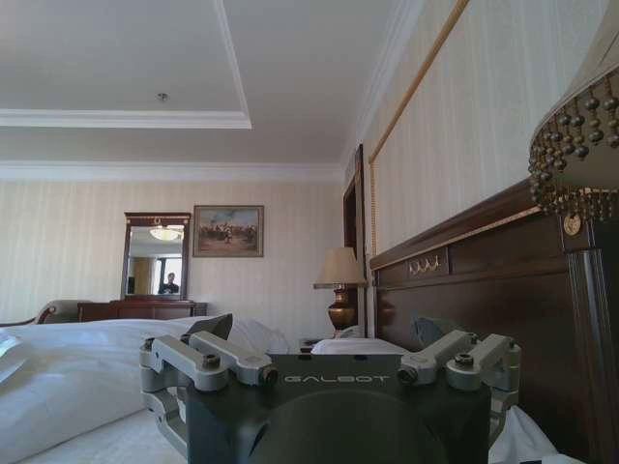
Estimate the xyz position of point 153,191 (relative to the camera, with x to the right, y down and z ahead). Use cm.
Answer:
(-175.4, -49.2, 436.8)

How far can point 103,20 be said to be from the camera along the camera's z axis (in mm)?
2308

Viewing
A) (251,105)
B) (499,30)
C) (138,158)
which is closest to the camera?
(499,30)

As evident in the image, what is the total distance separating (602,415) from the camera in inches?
25.75

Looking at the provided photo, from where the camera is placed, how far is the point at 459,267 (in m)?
1.266

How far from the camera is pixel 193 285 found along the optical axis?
4.201 metres

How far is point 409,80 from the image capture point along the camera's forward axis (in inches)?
76.93

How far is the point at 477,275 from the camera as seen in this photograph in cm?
113.3

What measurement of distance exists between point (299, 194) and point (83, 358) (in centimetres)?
345.1

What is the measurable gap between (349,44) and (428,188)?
1.263 m

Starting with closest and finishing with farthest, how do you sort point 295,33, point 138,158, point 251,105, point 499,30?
point 499,30 → point 295,33 → point 251,105 → point 138,158

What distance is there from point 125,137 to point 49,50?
1.159 metres

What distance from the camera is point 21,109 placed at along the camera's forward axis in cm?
336.8

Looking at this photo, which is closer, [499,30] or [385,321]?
[499,30]

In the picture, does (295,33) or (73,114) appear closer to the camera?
(295,33)

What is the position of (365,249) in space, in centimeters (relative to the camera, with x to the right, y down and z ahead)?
(49.4, 12.8, 313.4)

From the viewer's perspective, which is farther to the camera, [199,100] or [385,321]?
[199,100]

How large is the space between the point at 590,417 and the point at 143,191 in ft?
14.645

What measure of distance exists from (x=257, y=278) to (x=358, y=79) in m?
2.379

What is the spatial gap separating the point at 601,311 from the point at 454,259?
2.134 ft

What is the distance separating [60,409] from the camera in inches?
35.81

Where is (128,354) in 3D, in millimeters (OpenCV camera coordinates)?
(-581, 394, 1236)

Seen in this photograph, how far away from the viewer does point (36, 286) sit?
413.5cm
